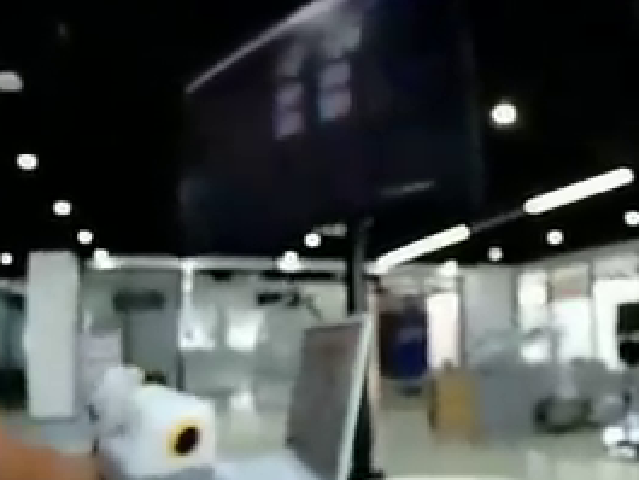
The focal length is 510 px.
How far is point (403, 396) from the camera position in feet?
20.021

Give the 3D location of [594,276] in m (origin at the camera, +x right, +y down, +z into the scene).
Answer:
(3.181, 0.339, 5.357)

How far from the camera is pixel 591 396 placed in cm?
509.2

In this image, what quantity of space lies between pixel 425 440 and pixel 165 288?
3899mm

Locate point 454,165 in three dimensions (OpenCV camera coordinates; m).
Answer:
(0.144, -0.084, 0.543)

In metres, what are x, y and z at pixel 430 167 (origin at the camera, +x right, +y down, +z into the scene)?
(0.121, -0.083, 0.563)

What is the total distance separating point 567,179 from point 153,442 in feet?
16.888

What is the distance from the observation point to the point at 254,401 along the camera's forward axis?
21.038ft

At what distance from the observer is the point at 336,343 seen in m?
0.689

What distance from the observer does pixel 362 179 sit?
629mm

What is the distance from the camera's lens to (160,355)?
6448 millimetres

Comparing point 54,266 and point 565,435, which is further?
point 54,266

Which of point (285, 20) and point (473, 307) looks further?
point (473, 307)

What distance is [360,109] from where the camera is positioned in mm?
642

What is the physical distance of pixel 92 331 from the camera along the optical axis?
640.1 centimetres

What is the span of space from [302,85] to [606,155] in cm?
414.7

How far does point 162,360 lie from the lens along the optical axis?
643.4 centimetres

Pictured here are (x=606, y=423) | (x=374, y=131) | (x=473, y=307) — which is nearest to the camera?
(x=374, y=131)

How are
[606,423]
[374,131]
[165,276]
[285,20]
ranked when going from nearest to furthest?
[374,131]
[285,20]
[606,423]
[165,276]

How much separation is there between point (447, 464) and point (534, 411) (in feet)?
5.039

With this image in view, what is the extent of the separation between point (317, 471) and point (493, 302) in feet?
19.217

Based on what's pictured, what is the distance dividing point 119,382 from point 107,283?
22.742 ft

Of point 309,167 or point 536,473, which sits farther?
point 536,473
